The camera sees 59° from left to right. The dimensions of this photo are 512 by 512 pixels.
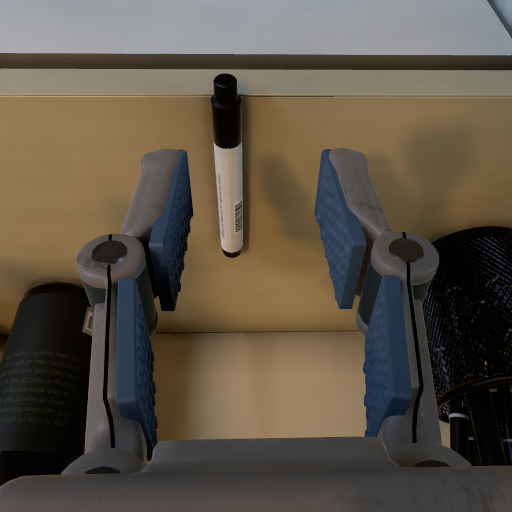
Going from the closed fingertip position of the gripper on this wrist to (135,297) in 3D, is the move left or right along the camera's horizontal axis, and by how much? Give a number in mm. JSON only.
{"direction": "left", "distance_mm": 24}

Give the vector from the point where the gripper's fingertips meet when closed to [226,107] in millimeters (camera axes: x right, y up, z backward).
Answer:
(-12, 50, -61)

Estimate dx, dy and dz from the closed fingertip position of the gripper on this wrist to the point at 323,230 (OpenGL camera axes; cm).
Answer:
(2.1, -0.6, -0.5)

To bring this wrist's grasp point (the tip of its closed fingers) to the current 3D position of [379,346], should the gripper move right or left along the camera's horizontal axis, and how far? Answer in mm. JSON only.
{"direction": "right", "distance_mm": 25}

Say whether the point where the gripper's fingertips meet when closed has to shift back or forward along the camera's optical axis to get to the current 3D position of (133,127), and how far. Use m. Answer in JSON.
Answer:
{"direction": "forward", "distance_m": 0.085}

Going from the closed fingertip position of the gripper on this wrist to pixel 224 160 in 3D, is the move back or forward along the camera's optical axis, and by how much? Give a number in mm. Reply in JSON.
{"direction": "forward", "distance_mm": 85}

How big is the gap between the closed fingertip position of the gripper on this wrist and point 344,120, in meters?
0.11

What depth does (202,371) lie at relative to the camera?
38.0 centimetres

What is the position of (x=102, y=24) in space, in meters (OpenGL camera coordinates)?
(-0.079, 0.120, -0.236)

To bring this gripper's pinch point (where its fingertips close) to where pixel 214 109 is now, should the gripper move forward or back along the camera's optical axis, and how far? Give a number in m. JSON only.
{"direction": "forward", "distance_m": 0.064}

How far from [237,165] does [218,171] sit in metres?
0.01

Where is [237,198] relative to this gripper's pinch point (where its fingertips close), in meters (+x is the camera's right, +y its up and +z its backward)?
(-0.010, 0.017, -0.109)

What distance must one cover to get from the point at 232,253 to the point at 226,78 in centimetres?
11.7

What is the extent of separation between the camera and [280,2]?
0.25 metres

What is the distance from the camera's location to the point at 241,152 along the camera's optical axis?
0.731 feet

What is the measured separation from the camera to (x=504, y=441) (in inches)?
11.19

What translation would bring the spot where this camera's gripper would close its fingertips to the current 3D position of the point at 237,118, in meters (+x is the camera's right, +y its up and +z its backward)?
(-0.008, 0.047, -0.068)

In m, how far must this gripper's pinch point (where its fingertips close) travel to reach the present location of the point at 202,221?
0.15

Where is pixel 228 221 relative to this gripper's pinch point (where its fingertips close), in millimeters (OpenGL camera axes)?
(-15, 5, -122)
